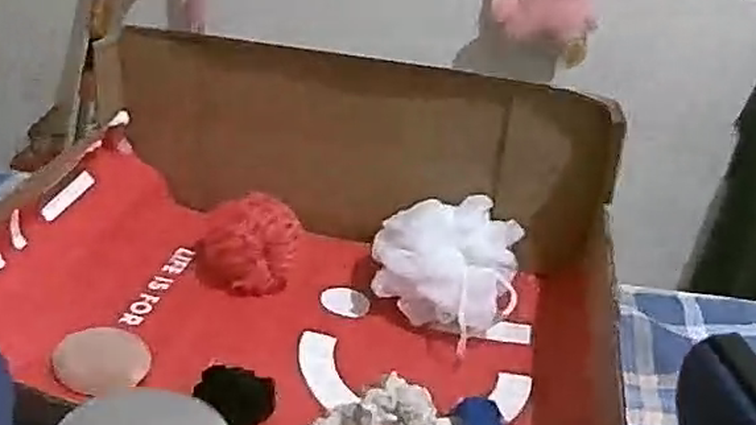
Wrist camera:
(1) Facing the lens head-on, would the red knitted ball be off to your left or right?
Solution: right
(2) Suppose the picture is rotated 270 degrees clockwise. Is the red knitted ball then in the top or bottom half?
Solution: bottom
